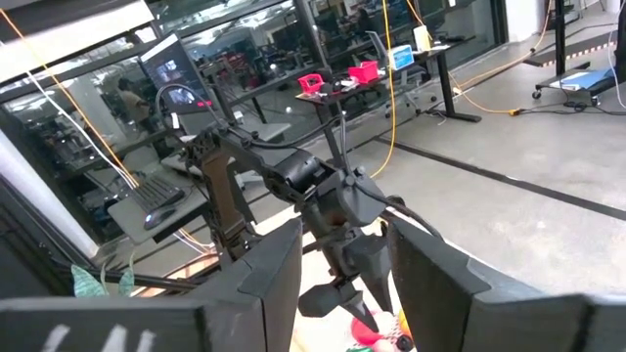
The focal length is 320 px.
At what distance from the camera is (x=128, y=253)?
3.155m

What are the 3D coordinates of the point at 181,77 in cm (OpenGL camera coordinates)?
(-57.9, 41.7, -132.4)

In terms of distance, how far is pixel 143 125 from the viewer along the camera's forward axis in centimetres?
349.1

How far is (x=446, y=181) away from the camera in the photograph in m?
2.439

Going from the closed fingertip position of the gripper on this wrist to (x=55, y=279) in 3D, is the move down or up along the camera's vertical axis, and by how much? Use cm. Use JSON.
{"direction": "down", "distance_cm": 19.5}

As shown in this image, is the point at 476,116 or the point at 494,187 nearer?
the point at 494,187

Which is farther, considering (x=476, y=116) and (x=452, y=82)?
(x=452, y=82)

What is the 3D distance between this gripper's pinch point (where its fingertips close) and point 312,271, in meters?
0.671

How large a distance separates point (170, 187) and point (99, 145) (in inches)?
106.20

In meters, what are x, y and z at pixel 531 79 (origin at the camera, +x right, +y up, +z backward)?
(2.396, 1.103, -3.557)

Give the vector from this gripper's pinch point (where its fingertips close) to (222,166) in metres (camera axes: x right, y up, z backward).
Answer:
(-0.212, 0.040, -0.550)

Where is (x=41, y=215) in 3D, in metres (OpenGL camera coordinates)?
(-2.523, -0.348, -2.850)

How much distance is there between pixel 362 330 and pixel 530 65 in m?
4.594

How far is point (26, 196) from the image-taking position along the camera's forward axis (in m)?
2.871

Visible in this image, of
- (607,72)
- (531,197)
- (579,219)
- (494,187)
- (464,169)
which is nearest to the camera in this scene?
(579,219)

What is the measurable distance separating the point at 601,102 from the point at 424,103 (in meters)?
1.690

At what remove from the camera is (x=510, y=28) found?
15.625 feet

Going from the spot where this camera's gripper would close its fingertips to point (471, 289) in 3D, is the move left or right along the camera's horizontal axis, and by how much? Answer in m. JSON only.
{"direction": "right", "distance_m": 0.018}

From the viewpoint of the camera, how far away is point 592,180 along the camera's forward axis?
1.936 m

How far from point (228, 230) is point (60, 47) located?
3.360m

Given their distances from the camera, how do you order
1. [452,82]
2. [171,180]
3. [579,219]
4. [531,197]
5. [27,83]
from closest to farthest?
[171,180] < [579,219] < [531,197] < [27,83] < [452,82]

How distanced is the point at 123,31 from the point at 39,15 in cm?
63.4

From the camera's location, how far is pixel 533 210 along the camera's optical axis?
188.3 cm

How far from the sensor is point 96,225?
3.545 meters

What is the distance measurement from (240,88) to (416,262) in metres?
3.888

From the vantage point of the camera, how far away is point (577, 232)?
1645 millimetres

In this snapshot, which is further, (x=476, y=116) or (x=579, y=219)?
(x=476, y=116)
